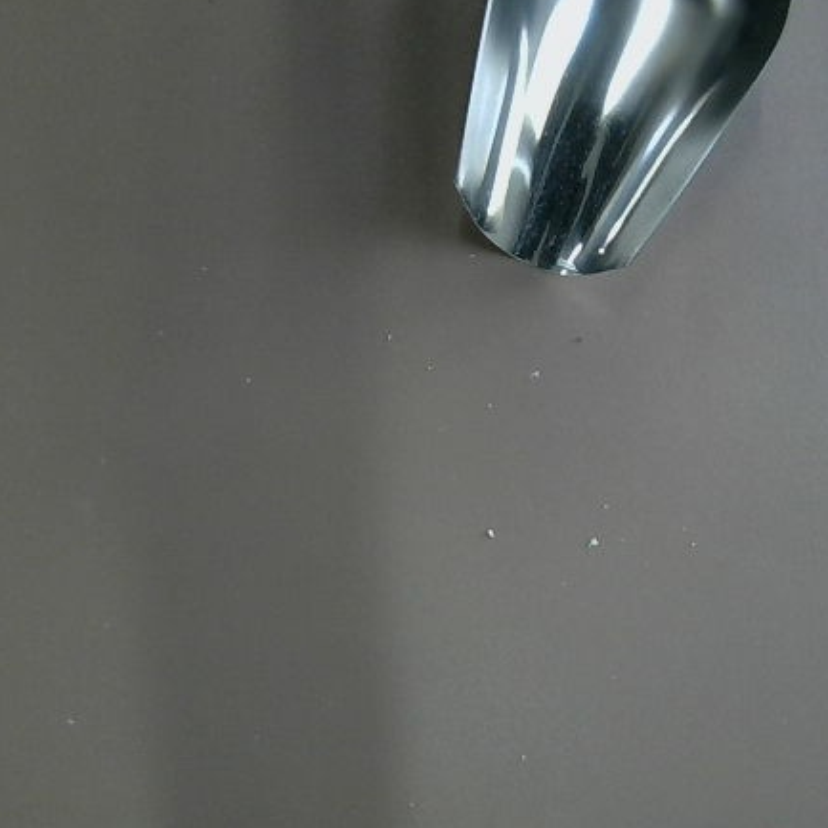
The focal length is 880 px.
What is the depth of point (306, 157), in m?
0.326
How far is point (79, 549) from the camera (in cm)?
32.9
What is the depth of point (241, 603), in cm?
33.3
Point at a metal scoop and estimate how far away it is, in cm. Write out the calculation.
Pixel: (628, 39)
Edges: (476, 63), (732, 112)
Span in pixels = √((732 − 476)² + (112 − 63)²) = 261 px
True span ≈ 8.9 cm
Distance from the camera = focal length × true span ÷ span in pixels = 880 × 8.9 ÷ 261 = 30.0 cm
